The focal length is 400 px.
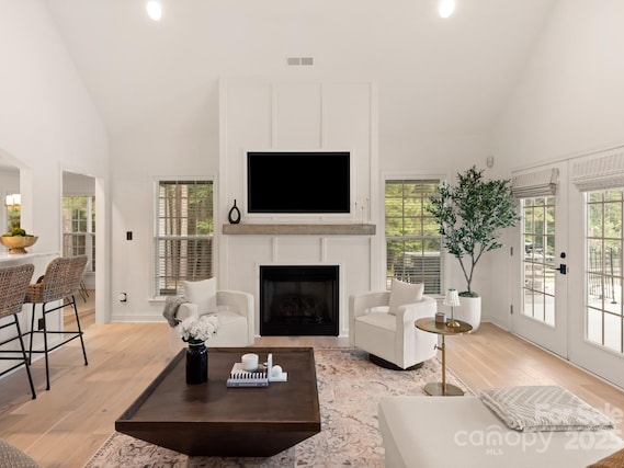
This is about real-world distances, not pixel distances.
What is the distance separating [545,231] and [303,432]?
380cm

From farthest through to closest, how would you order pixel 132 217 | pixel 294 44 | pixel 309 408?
pixel 132 217, pixel 294 44, pixel 309 408

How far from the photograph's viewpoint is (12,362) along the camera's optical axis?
3.59 meters

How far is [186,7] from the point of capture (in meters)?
4.07

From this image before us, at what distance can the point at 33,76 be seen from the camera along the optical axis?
12.4ft

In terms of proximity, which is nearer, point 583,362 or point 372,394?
point 372,394

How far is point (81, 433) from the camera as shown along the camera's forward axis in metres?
2.54

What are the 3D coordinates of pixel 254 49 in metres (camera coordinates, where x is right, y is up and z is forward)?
(-0.65, 2.08, 4.48)

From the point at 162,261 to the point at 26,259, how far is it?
198 centimetres

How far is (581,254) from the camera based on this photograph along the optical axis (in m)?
3.91

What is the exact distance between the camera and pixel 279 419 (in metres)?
1.97

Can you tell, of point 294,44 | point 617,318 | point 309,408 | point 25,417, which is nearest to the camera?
point 309,408

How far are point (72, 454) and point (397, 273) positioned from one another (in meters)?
4.34

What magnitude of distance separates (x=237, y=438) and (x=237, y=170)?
331 cm

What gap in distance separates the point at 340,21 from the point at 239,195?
2.21 m

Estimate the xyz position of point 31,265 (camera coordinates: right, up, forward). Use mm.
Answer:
(-2165, -246, 2996)

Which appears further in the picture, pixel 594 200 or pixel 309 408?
pixel 594 200

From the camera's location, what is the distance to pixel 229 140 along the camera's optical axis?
4736 mm

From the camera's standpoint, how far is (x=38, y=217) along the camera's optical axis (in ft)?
12.8

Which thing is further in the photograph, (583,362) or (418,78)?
(418,78)

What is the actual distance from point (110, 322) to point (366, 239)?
3.65m

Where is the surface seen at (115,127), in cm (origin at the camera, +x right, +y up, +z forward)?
(-265, 143, 529)

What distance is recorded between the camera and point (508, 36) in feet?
14.6
